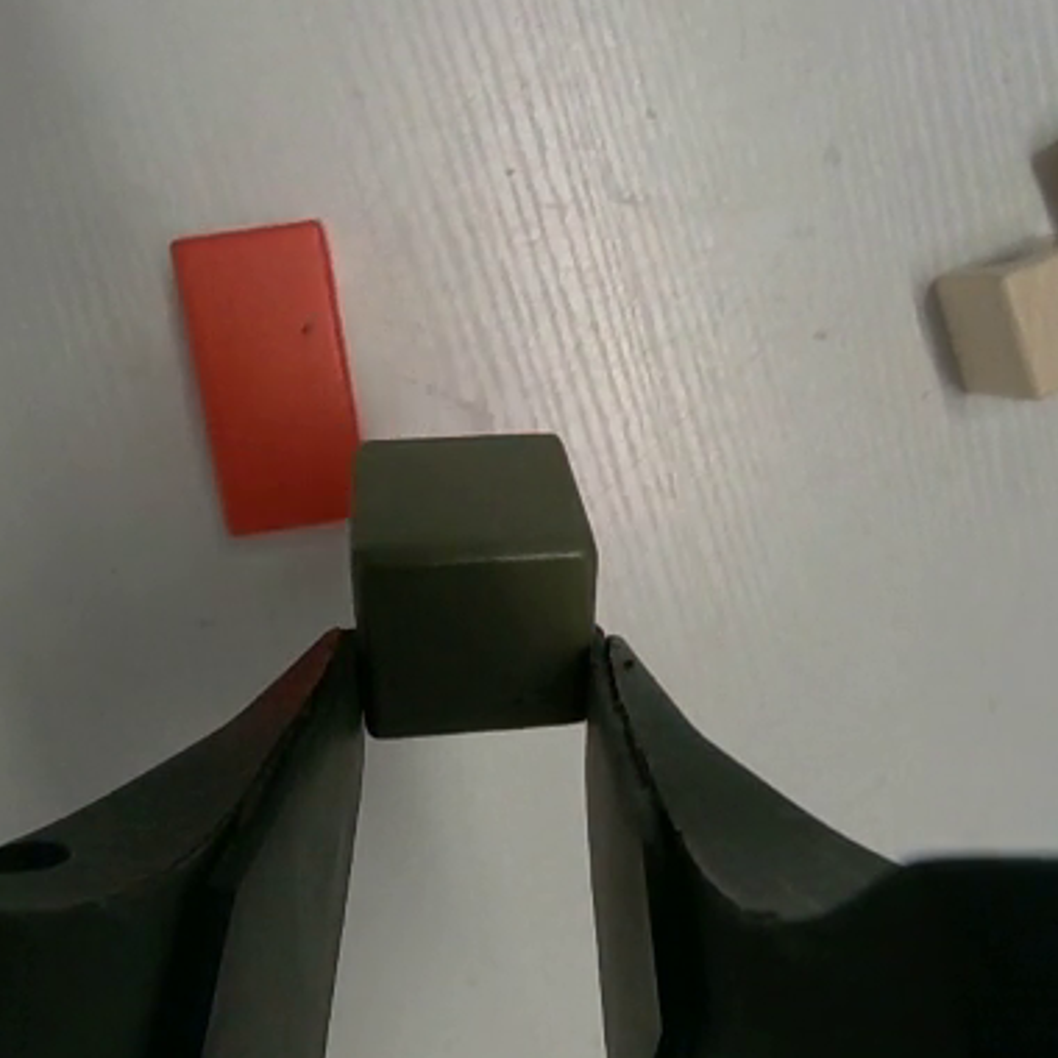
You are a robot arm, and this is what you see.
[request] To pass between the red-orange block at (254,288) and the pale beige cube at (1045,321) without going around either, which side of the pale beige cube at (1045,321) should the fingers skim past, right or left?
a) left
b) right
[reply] a)
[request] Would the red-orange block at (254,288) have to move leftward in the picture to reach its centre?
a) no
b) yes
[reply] a)
